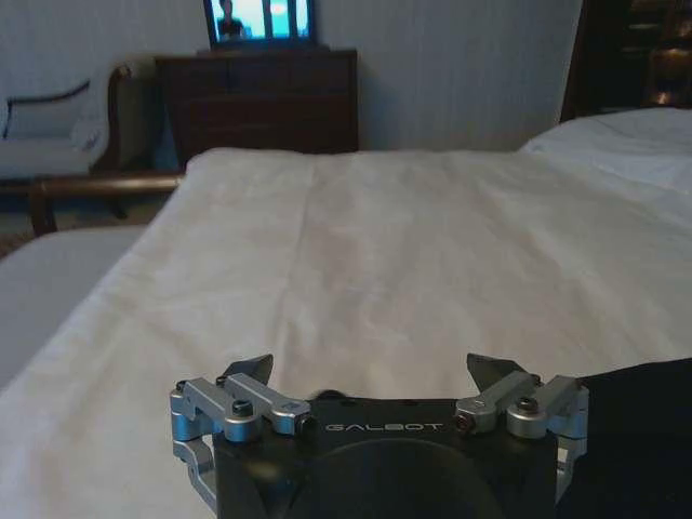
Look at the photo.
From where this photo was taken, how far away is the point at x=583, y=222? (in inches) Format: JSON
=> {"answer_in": 28.3}
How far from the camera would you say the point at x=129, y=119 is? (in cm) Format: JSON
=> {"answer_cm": 243.8}
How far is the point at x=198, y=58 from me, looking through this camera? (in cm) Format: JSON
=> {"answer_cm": 242.2}
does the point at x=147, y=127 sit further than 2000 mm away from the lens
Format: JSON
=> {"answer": true}
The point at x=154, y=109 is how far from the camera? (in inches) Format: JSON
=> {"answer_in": 107.0}
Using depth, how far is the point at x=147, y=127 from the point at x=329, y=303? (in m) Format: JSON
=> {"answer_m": 2.662}
